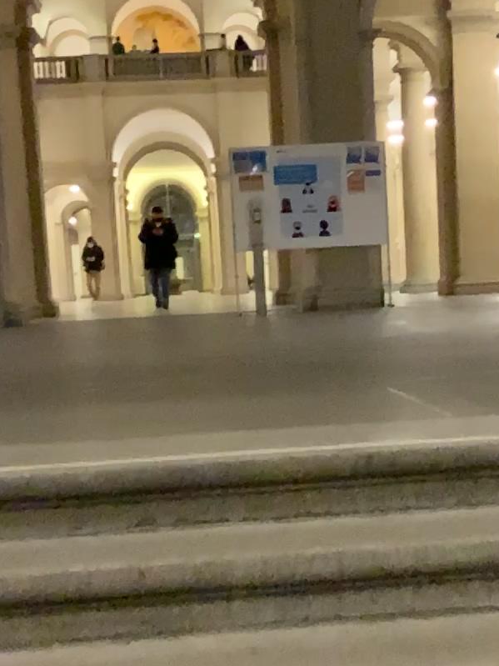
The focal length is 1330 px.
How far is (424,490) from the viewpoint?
2784mm

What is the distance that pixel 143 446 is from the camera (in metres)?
2.97

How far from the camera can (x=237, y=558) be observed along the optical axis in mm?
2574

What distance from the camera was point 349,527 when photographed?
2648 millimetres

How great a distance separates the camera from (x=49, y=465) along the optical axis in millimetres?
2850
